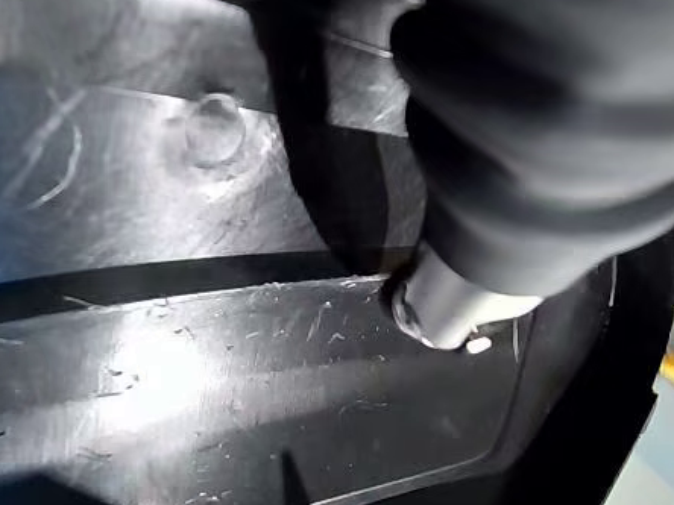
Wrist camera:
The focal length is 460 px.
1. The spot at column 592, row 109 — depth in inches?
3.3 inches.
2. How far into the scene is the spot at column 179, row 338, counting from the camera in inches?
4.7 inches.
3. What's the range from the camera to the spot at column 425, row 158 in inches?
3.4 inches.
